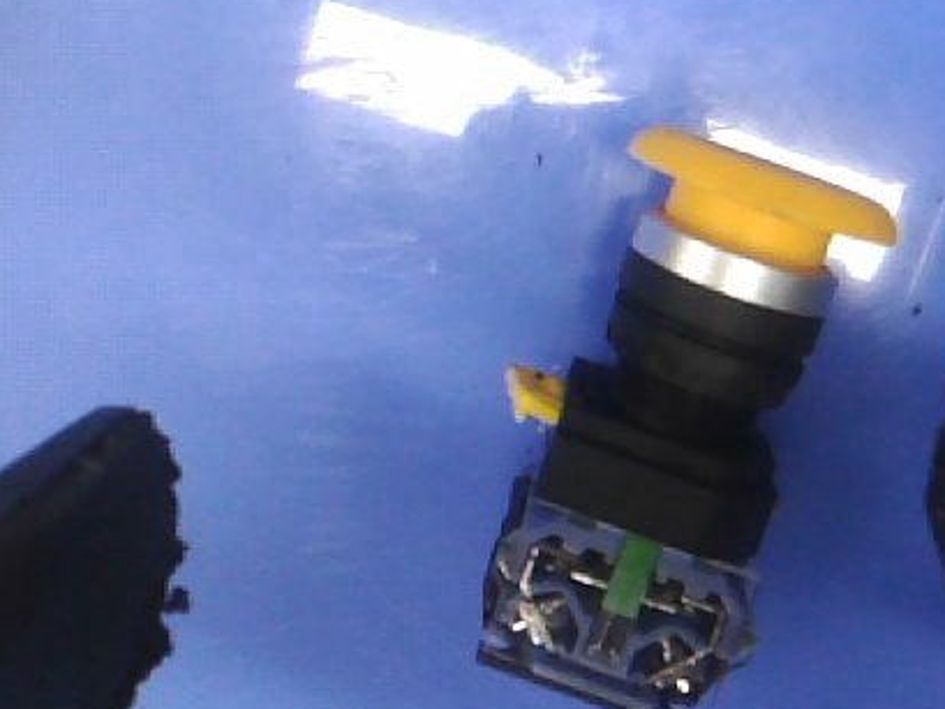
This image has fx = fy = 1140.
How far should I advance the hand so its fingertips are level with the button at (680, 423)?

1.8 inches

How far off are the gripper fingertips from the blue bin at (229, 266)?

3.6 inches

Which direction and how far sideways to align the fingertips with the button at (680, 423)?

right 0.8 inches

